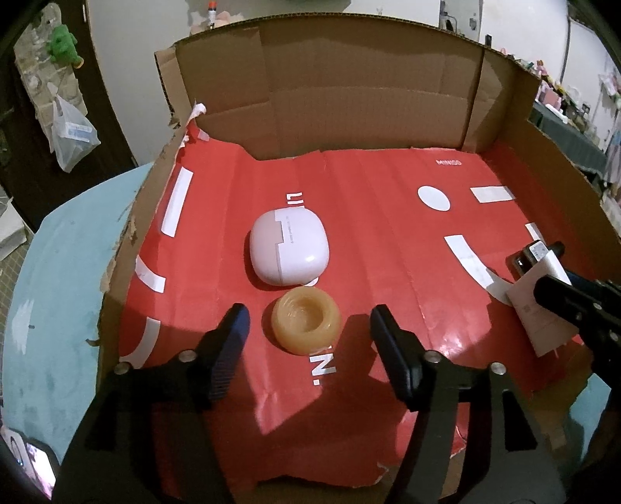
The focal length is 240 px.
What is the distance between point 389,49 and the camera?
0.141 meters

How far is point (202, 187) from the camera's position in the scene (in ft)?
0.515

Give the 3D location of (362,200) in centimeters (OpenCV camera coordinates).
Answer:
(4.2, -3.7, 18.2)

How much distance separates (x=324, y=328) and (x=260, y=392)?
4.8 centimetres

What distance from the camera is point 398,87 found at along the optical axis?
172mm

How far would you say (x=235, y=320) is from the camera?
100 millimetres

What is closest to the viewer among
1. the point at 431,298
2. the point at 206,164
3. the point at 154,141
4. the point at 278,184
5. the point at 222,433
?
the point at 222,433

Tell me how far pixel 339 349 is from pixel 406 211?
117 mm

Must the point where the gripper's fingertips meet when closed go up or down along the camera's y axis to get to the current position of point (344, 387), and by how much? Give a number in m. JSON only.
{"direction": "down", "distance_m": 0.037}

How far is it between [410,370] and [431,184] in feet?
0.589

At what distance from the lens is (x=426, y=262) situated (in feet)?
0.480

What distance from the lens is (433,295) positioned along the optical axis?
0.132 m

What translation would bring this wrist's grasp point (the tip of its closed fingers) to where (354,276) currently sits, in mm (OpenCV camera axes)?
(28, -17, 13)

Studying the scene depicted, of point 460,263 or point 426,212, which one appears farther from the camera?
point 426,212

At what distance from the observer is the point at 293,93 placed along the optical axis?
0.563 feet

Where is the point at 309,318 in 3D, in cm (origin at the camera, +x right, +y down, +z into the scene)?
(0.0, 3.5, 11.4)

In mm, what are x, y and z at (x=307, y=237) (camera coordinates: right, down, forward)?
(0, -6, 134)

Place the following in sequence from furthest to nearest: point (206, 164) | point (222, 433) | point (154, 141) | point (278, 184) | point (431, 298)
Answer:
point (154, 141)
point (278, 184)
point (206, 164)
point (431, 298)
point (222, 433)

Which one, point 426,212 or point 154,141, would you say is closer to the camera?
point 426,212

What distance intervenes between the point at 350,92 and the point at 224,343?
208mm

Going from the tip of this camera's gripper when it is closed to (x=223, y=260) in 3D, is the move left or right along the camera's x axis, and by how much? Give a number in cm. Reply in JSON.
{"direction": "left", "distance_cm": 5.1}

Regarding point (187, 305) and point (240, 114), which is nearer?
point (187, 305)

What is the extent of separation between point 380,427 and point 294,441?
43 millimetres

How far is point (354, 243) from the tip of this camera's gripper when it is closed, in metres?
0.056

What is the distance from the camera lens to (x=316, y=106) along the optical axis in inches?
7.25

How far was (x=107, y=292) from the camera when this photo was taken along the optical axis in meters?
0.069

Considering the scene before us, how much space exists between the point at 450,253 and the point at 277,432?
0.156m
